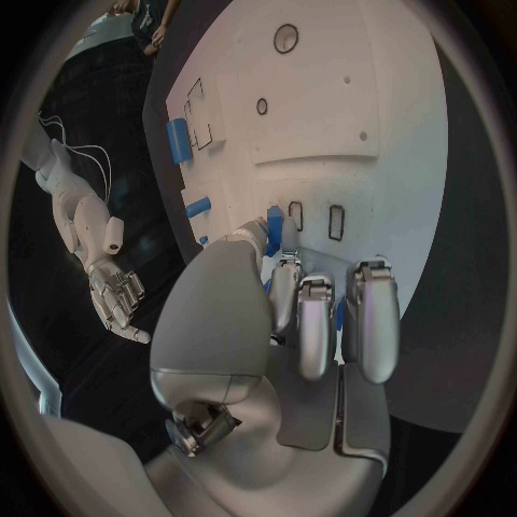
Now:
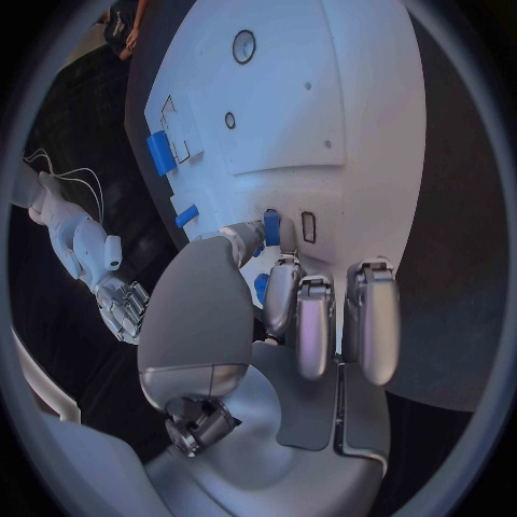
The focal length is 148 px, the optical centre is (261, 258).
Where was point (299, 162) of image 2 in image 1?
[334, 151]
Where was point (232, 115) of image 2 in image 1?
[265, 101]
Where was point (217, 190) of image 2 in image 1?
[235, 182]
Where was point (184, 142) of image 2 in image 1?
[208, 126]
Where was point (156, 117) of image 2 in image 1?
[179, 105]
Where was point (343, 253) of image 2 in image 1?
[368, 254]
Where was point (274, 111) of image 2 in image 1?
[311, 100]
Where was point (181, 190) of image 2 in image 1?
[194, 182]
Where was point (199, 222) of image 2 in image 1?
[210, 217]
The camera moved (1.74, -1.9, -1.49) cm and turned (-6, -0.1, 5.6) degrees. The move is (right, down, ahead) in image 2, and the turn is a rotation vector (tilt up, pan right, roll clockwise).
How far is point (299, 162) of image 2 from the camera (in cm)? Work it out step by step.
Match in image 1: (334, 151)
Lens distortion: too large to triangulate
Depth ≈ 9.3 cm
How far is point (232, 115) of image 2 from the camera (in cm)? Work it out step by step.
Match in image 1: (265, 101)
Lens distortion: too large to triangulate
Depth ≈ 10.2 cm
